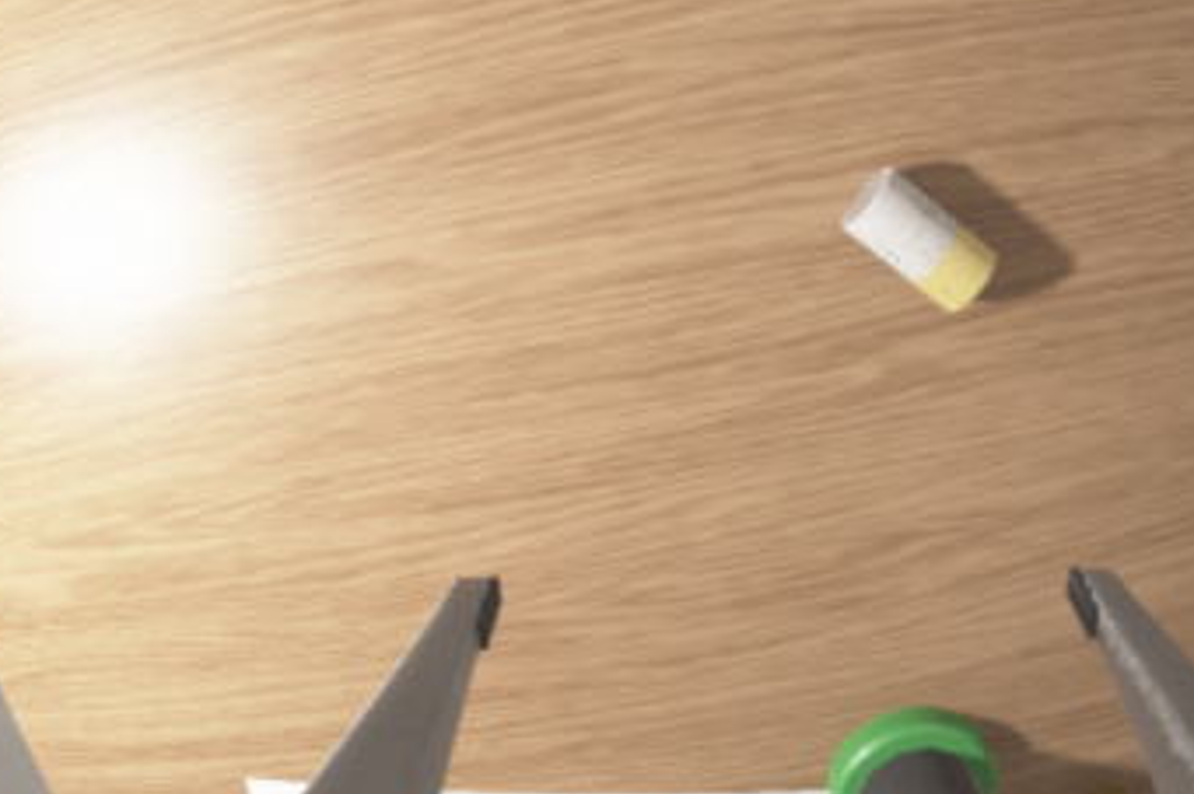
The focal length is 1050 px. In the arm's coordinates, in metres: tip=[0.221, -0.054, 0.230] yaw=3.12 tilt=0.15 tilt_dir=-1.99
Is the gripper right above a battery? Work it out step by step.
Battery: at (919, 239)
Going straight down, the gripper lands at: (709, 283)
Gap right in the picture ≈ 0.087 m
Gap up in the picture ≈ 0.024 m
Picture right, in the arm's axes = (cos(yaw), sin(yaw)) = (cos(3.12), sin(3.12)) = (-1.000, 0.022)
Picture up, in the arm's axes = (-sin(yaw), cos(yaw)) = (-0.022, -1.000)
Move = gap right × picture right + gap up × picture up = 0.087 × (-1.000, 0.022) + 0.024 × (-0.022, -1.000) = (-0.088, -0.022) m
New position = tip + move = (0.221, -0.054) + (-0.088, -0.022) = (0.133, -0.076) m
Length of the move = √((-0.088)² + (-0.022)²) = 0.091 m
Lined up (within 0.02 m)? 0.091 ≥ 0.02, so no
